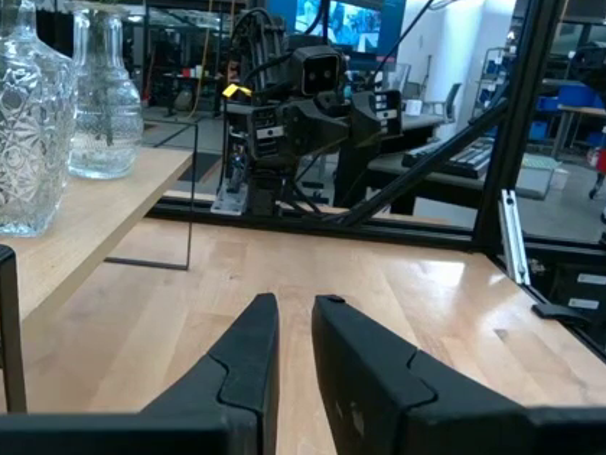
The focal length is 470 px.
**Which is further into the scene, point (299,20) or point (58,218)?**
point (299,20)

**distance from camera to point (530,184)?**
approximately 107 centimeters

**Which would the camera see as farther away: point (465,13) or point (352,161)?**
point (465,13)

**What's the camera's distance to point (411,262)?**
approximately 73 centimeters

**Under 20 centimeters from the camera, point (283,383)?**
no

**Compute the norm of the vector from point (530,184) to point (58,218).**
approximately 102 centimeters

